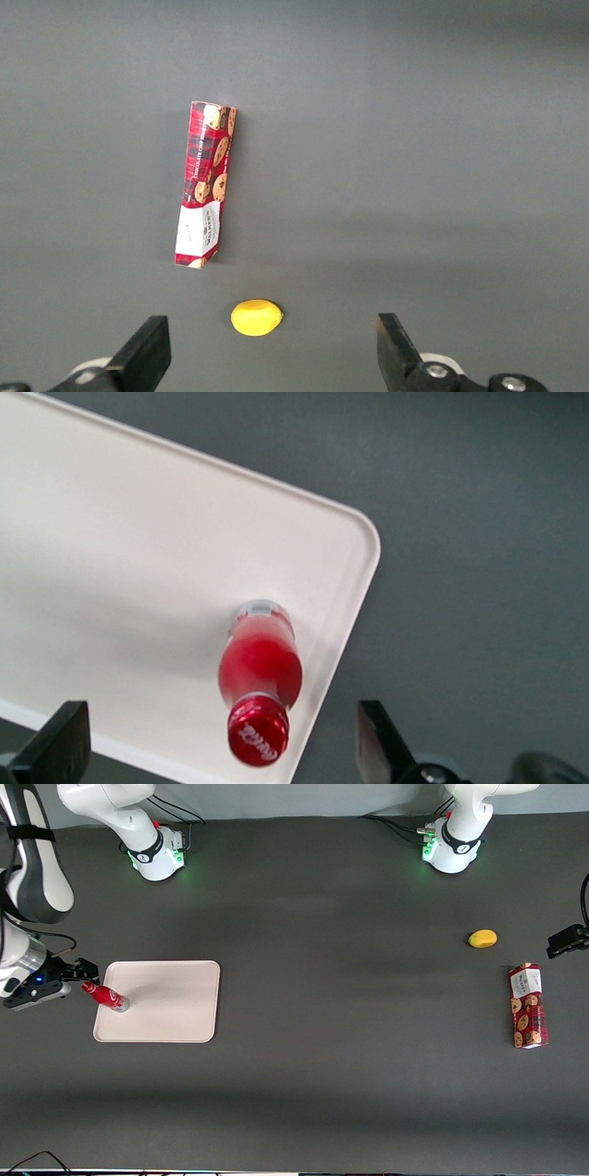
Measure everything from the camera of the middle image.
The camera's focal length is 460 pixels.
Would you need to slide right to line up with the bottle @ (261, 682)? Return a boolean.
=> true
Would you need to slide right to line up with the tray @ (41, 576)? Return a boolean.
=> false
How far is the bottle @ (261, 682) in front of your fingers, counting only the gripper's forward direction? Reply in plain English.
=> 73 millimeters ahead.
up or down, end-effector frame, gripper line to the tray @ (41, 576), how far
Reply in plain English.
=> A correction of 6 millimeters up.
